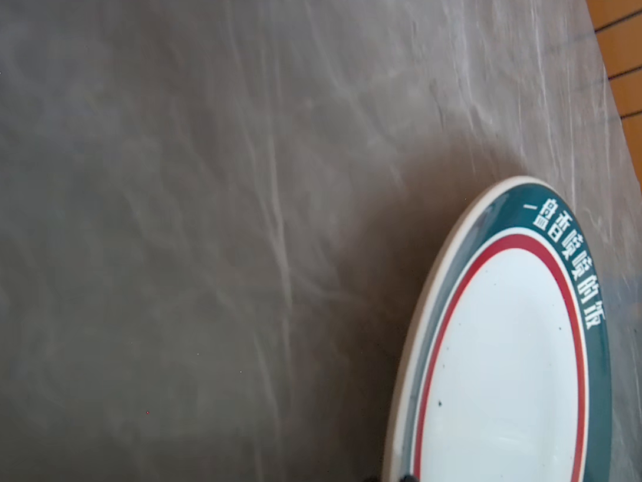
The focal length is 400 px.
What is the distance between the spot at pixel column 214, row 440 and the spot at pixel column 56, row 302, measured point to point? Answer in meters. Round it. 0.04 meters
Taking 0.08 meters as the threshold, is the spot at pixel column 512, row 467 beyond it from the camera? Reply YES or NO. YES
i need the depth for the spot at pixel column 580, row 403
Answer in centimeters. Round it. 17 centimeters
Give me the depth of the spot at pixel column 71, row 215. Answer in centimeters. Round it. 8 centimeters
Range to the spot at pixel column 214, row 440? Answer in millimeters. 86 millimeters
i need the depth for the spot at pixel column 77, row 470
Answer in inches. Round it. 3 inches
